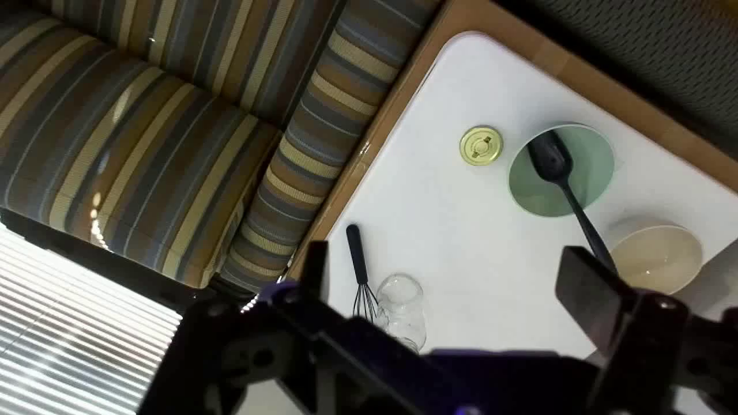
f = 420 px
The nearer to the camera, of the blue bowl and the black-handled whisk, is the blue bowl.
The width across the gold lid works out to 69 mm.
In the real scene, the gold lid seen at (481, 146) and the blue bowl seen at (597, 158) are separated by 170 mm, point to point.
